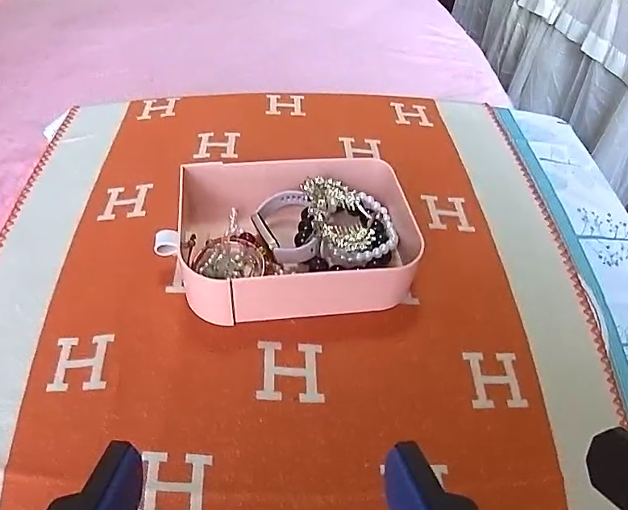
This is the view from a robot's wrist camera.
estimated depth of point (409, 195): 0.486 meters
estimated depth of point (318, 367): 0.347 meters
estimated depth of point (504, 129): 0.597 meters
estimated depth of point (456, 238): 0.450 meters
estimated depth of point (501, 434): 0.319 meters
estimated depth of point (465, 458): 0.306 meters
